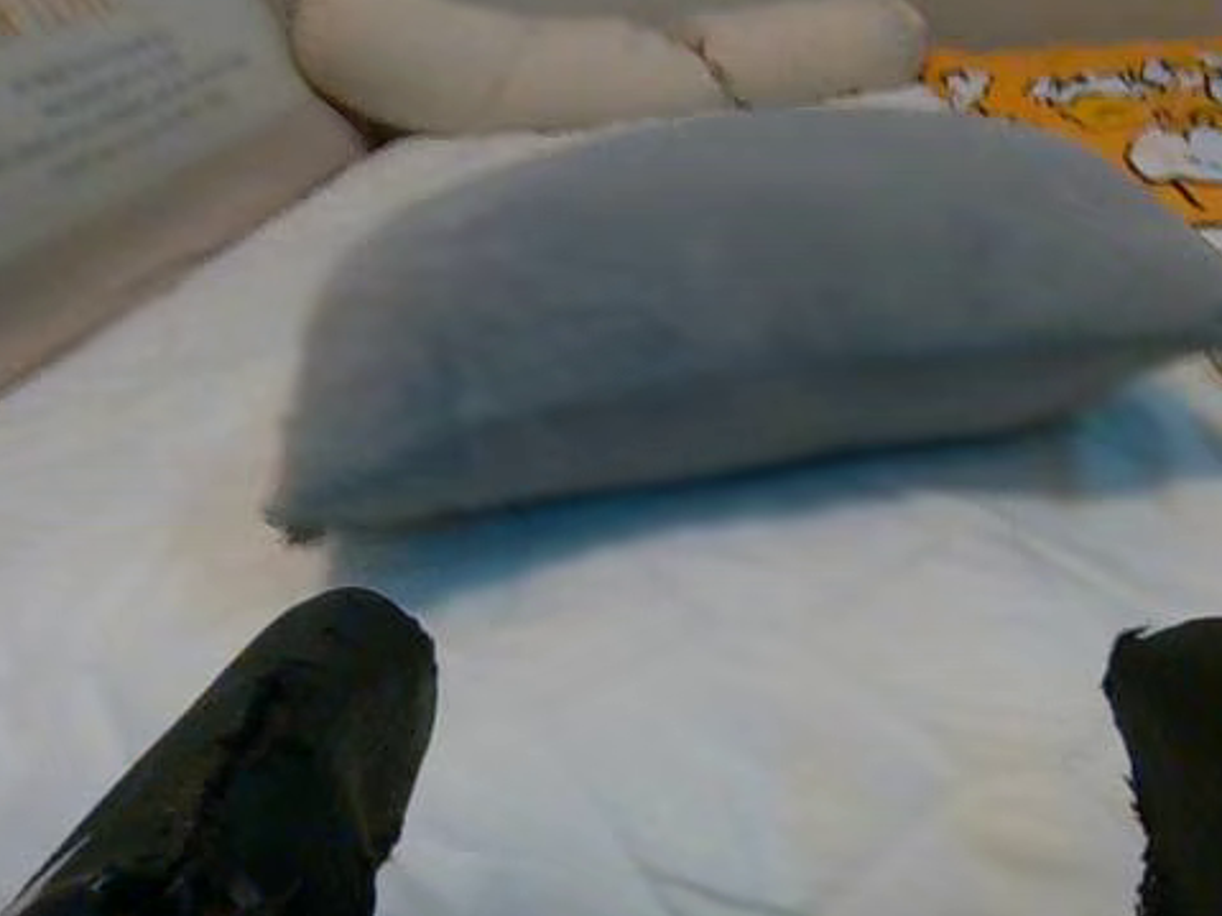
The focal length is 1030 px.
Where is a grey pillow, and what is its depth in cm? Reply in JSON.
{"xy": [702, 297], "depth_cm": 39.6}
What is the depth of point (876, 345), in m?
0.40
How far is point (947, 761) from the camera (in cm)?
34.9
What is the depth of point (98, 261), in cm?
77.9
